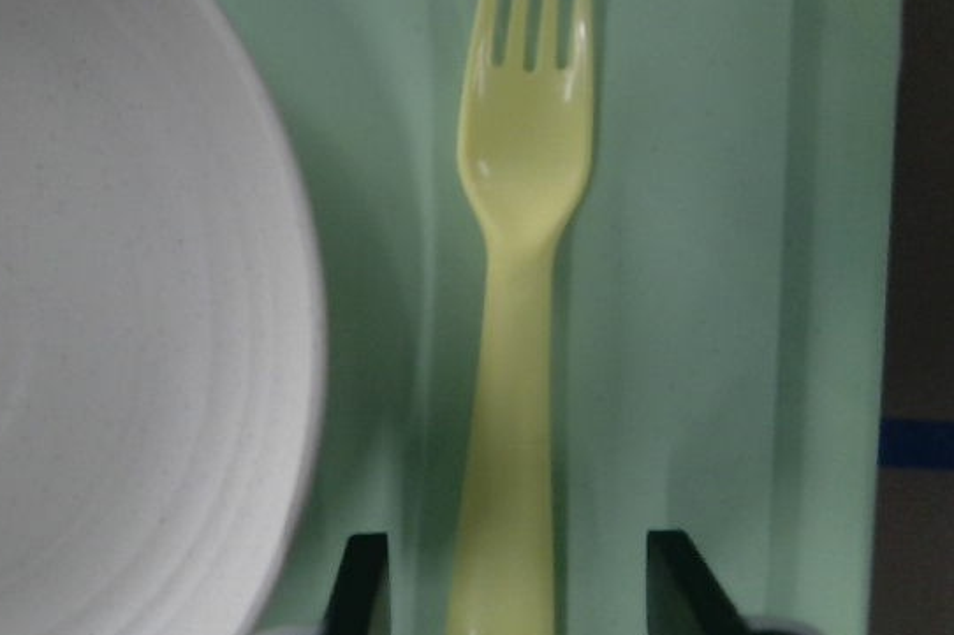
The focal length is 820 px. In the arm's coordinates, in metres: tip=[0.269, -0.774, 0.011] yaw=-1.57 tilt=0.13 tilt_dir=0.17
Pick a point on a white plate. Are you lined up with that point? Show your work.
White plate: at (106, 299)
Going straight down, the gripper lands at: (516, 574)
Offset right in the image ≈ -0.079 m
Offset up in the image ≈ 0.057 m
Image right, in the arm's axes = (cos(yaw), sin(yaw)) = (cos(-1.57), sin(-1.57)) = (0.001, -1.000)
Image up, in the arm's axes = (-sin(yaw), cos(yaw)) = (1.000, 0.001)
Move = offset right * image right + offset up * image up = -0.079 * (0.001, -1.000) + 0.057 * (1.000, 0.001) = (0.057, 0.079) m
New position = tip + move = (0.269, -0.774) + (0.057, 0.079) = (0.326, -0.695) m
Distance to move = sqrt(0.057^2 + 0.079^2) = 0.097 m
Lined up (within 0.02 m)? 0.097 >= 0.02, so no
